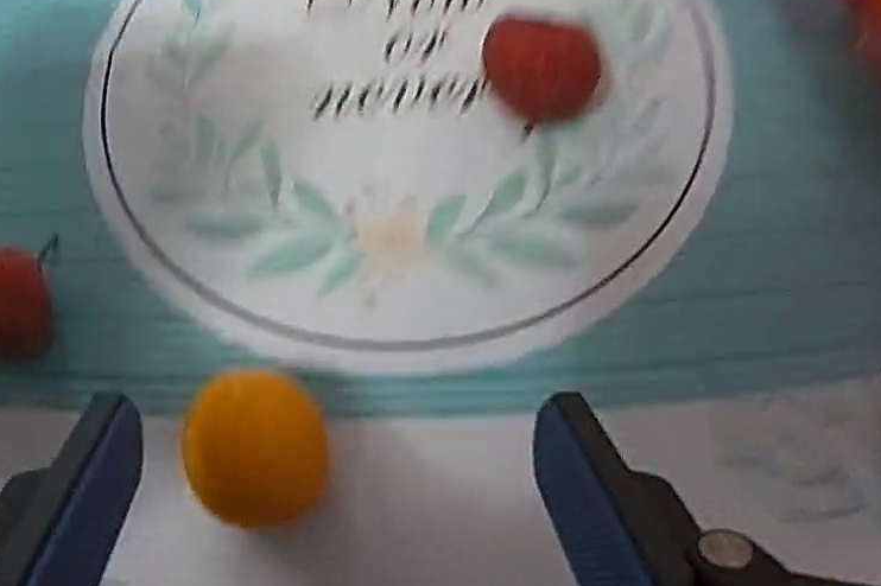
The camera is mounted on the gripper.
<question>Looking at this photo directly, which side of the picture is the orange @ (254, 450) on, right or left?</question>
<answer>left</answer>
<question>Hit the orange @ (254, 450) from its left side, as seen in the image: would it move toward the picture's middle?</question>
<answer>yes</answer>
